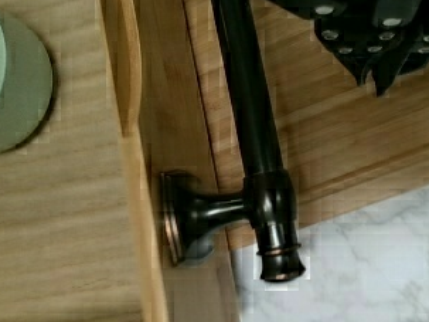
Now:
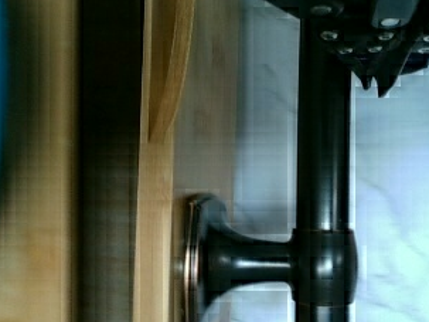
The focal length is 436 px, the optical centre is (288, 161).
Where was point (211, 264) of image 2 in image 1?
moved
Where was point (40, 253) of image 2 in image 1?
out of view
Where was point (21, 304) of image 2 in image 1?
out of view
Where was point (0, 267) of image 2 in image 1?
out of view
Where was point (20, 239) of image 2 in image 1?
out of view
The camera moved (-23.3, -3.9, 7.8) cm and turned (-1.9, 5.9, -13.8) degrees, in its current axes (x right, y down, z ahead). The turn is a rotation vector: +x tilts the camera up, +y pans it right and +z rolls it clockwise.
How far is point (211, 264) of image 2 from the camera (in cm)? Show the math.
In image 1: it moved, so can't triangulate
Estimated depth ≈ 13.5 cm
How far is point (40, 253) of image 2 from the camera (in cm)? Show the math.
In image 1: out of view, so can't triangulate
Estimated depth ≈ 13.5 cm
